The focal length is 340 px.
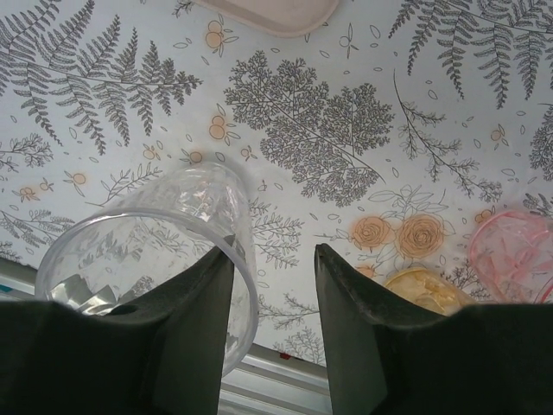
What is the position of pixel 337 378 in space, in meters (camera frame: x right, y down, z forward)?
(0.016, 0.047, 0.092)

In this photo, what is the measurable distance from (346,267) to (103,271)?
107mm

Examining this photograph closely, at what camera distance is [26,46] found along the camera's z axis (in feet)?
0.724

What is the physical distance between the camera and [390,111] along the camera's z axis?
0.240 m

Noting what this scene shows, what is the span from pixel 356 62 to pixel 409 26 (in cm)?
4.1

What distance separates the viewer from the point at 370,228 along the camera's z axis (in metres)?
0.270

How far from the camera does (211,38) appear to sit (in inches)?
8.74

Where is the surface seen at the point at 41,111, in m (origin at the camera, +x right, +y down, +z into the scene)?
(-0.165, -0.066, 0.234)

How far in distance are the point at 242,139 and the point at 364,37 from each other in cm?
10.7

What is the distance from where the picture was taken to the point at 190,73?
0.751 feet

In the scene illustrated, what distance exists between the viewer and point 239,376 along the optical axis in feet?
1.042

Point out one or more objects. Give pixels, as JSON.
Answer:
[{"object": "clear glass", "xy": [173, 207]}]

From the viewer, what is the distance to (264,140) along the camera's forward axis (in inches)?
9.65

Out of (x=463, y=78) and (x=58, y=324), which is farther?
(x=463, y=78)

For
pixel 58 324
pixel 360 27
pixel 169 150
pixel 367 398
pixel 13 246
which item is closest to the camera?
pixel 58 324

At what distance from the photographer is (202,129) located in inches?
9.50

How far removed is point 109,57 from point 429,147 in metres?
0.233

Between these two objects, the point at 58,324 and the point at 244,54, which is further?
the point at 244,54
